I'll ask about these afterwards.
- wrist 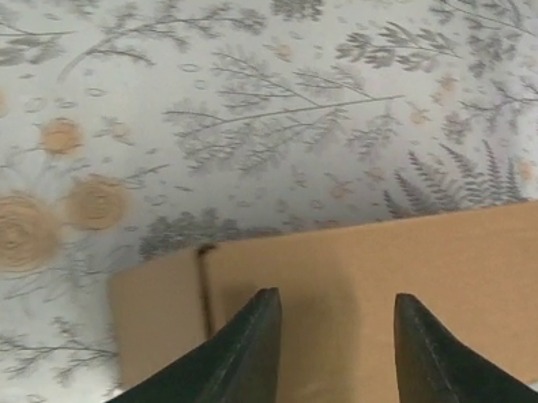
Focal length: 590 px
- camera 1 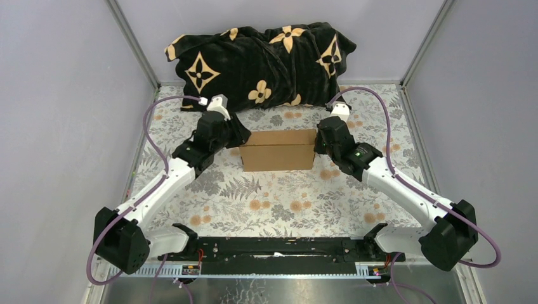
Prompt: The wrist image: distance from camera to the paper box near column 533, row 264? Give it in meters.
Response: 0.195 m

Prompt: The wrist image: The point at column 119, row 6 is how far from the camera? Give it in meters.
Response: 0.348 m

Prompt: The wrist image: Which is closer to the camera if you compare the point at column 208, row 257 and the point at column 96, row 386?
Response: The point at column 208, row 257

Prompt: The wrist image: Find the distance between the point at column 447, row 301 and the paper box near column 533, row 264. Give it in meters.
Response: 0.042 m

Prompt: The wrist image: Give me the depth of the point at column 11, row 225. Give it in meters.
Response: 0.309 m

